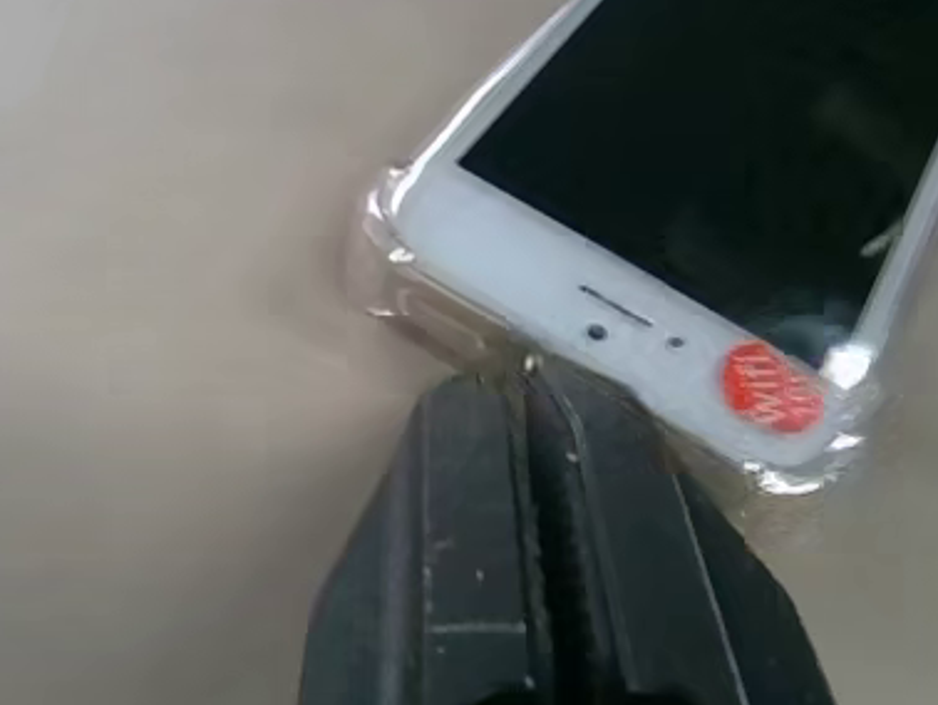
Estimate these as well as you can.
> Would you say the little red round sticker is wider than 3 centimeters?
No.
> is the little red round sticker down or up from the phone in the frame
down
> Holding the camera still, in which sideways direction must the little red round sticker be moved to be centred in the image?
left
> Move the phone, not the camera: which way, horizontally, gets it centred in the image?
left
